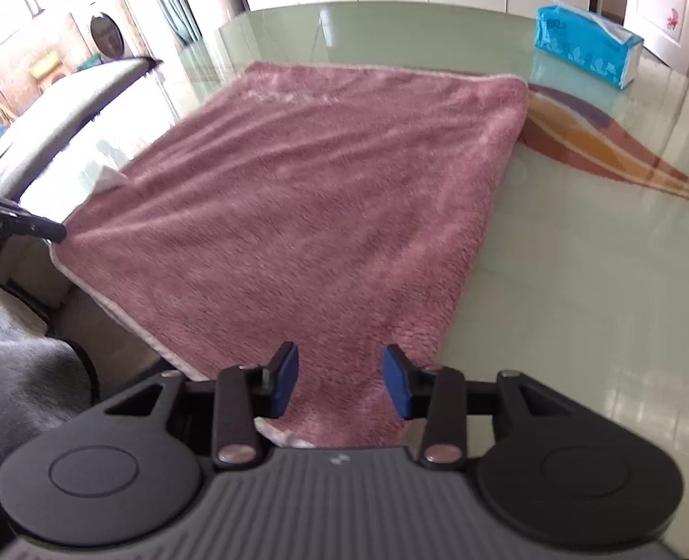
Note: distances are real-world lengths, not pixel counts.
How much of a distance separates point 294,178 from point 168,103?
33.4cm

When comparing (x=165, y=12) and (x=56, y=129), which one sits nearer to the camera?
(x=56, y=129)

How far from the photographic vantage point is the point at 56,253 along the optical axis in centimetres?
24.0

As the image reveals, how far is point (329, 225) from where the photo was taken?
0.681ft

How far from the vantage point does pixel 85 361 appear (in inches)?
19.04

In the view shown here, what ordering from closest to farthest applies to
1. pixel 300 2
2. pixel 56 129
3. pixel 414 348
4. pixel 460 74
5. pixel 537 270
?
pixel 414 348, pixel 537 270, pixel 460 74, pixel 56 129, pixel 300 2

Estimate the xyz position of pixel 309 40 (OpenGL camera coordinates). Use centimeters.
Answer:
(-5.1, 35.6, -43.6)

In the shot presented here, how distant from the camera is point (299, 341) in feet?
0.558

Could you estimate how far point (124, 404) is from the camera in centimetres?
6.6

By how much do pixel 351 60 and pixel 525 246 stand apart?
32.1cm

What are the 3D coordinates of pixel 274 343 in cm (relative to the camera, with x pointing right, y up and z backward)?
(-3.4, -3.1, -17.1)

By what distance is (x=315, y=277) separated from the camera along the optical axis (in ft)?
0.618

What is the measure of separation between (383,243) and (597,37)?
380 mm

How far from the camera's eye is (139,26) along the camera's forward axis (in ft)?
5.848

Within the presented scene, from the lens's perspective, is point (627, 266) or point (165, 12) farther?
point (165, 12)

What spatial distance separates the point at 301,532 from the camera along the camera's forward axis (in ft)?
0.142

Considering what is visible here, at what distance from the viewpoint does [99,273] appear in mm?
219

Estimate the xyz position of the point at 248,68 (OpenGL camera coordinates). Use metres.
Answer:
(-0.116, 0.254, -0.358)

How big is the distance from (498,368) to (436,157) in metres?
0.144

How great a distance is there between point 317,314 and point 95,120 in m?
0.596

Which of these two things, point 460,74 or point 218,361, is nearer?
point 218,361

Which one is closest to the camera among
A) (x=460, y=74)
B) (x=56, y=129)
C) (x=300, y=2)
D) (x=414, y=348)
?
(x=414, y=348)

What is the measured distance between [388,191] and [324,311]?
0.088m
